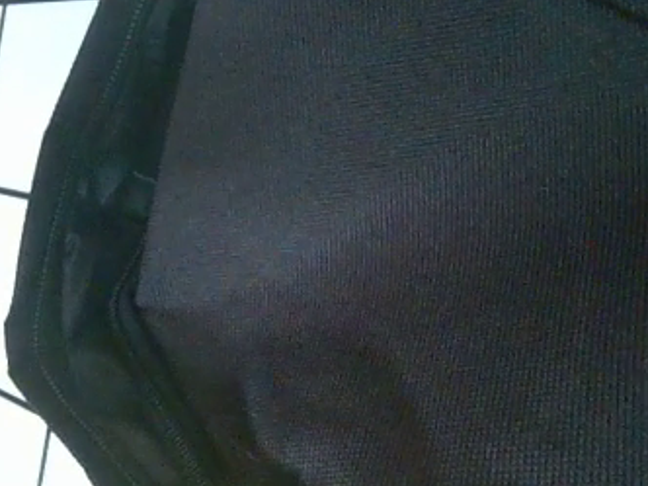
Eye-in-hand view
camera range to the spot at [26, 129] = 38.6 centimetres
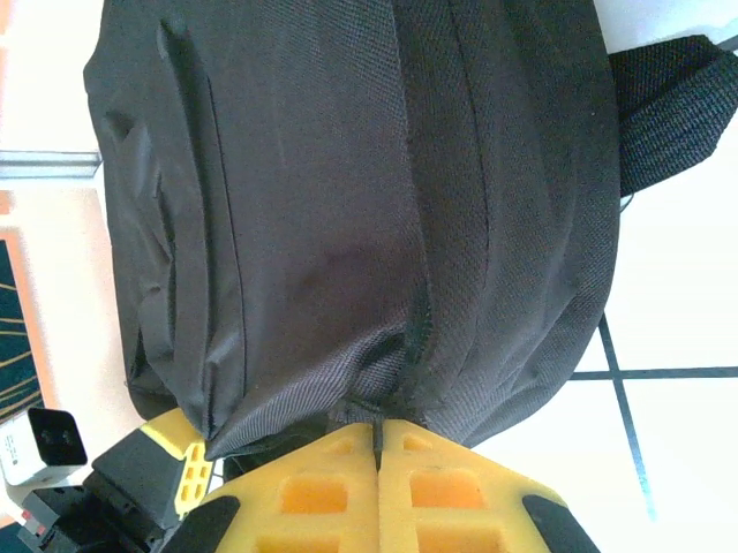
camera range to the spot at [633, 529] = 18.1 centimetres
